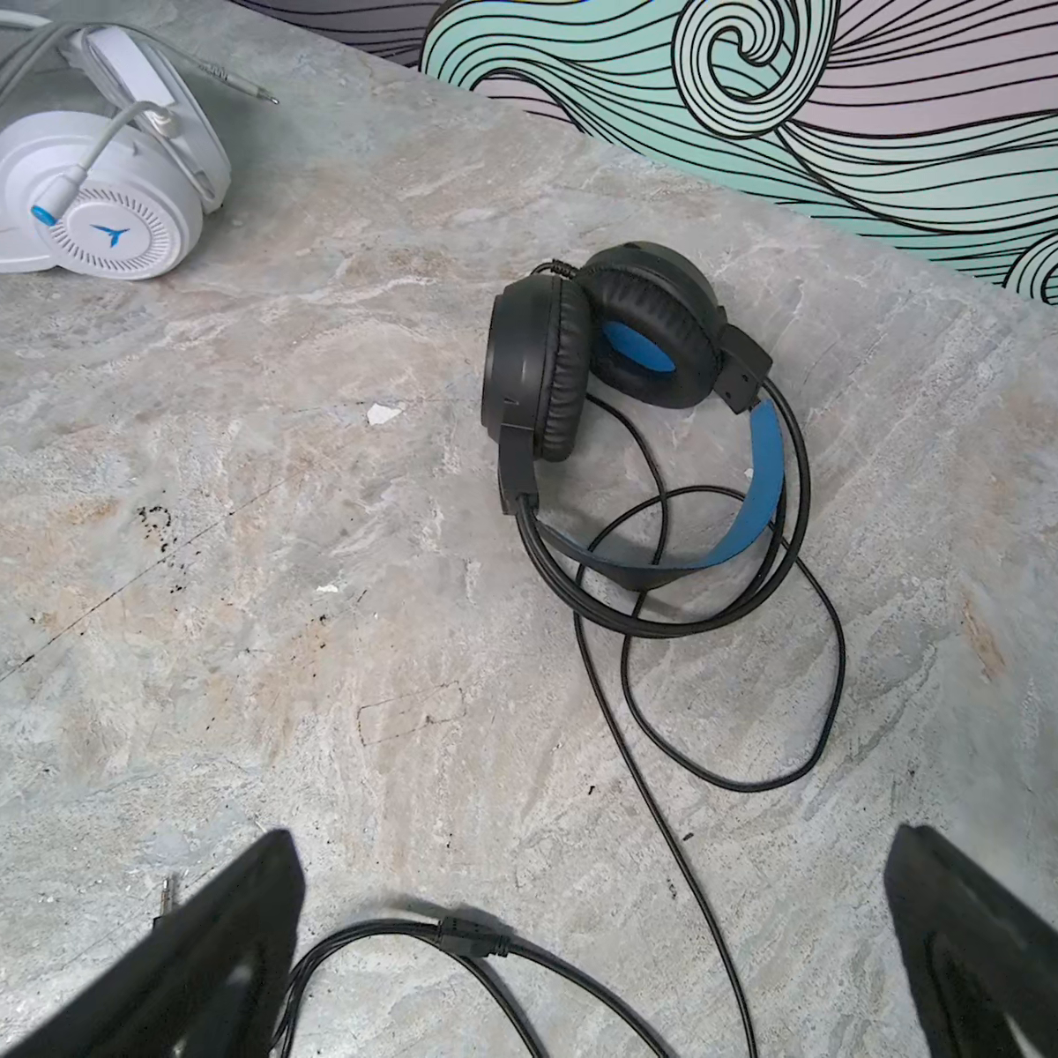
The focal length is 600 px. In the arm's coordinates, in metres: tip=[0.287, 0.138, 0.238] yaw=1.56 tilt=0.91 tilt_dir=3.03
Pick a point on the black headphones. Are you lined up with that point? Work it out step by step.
Black headphones: at (626, 317)
Going straight down, the gripper lands at: (532, 831)
Gap right in the picture ~ 0.041 m
Gap up in the picture ~ 0.246 m
Picture right, in the arm's axes = (cos(yaw), sin(yaw)) = (cos(1.56), sin(1.56)) = (0.011, 1.000)
Picture up, in the arm's axes = (-sin(yaw), cos(yaw)) = (-1.000, 0.011)
Move = gap right * picture right + gap up * picture up = 0.041 * (0.011, 1.000) + 0.246 * (-1.000, 0.011) = (-0.246, 0.044) m
New position = tip + move = (0.287, 0.138) + (-0.246, 0.044) = (0.041, 0.182) m
Length of the move = sqrt((-0.246)**2 + 0.044**2) = 0.250 m
Lined up (within 0.02 m)? 0.250 >= 0.02, so no
